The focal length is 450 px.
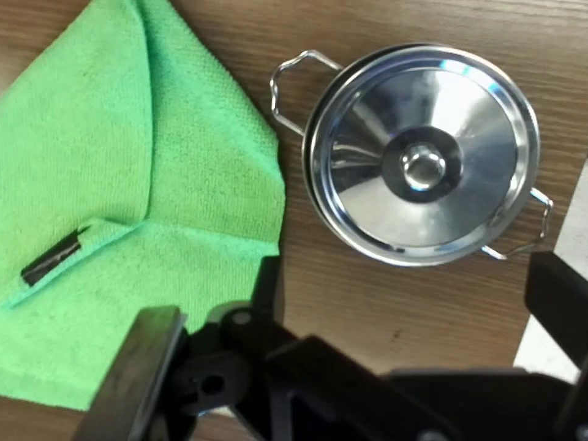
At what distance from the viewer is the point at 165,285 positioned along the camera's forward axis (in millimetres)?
283

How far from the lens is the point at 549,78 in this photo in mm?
216

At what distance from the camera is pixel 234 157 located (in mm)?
254

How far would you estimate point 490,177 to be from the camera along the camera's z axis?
0.716ft

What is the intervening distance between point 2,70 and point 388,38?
21.9 cm

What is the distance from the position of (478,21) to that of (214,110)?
142 millimetres

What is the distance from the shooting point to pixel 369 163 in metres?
0.23

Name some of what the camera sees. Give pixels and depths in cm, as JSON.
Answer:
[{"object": "lid", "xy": [460, 211], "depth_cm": 22.6}]

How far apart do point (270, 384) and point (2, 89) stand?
0.27m

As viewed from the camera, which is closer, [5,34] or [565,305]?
[565,305]

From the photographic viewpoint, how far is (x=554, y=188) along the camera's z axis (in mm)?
229

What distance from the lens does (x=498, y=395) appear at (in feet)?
0.27

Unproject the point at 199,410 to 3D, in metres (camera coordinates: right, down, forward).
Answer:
(-0.021, 0.043, 0.103)

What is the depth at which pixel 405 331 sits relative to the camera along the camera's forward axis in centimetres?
26.5

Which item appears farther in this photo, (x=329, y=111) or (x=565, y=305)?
(x=329, y=111)

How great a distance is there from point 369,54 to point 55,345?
0.873 feet

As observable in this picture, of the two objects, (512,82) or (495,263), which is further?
(495,263)

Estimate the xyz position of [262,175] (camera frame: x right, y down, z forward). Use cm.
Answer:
(-1.7, -2.5, 25.3)
